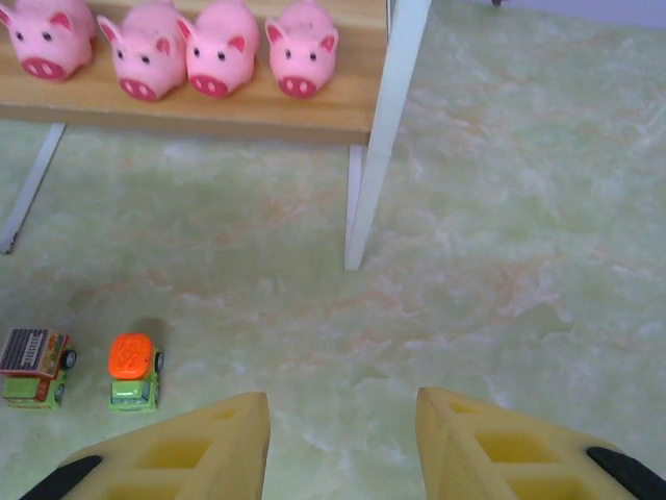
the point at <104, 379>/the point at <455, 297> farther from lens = point at <455, 297>
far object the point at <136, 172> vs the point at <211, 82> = point at <136, 172>
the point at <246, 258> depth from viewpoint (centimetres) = 34
